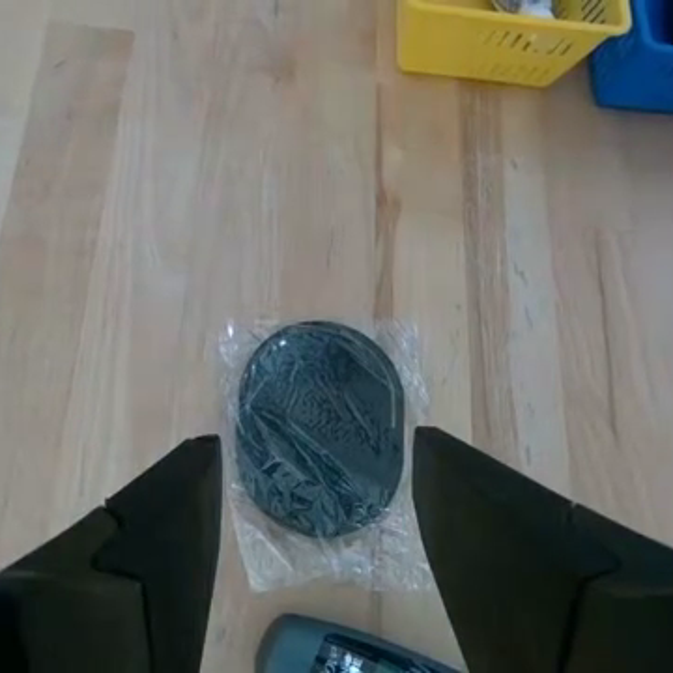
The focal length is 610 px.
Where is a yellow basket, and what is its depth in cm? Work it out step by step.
Pixel: (462, 40)
Endpoints: (397, 42), (601, 42)
Size in pixels = 601 - 397 = 204 px
Physical size ~ 10.0 cm
Depth = focal length * physical size / size in pixels = 610 * 10.0 / 204 = 29.9 cm
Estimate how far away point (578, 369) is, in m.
0.295
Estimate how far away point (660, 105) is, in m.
0.336
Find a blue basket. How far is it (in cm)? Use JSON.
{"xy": [657, 75], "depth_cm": 31.0}
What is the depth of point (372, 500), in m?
0.256
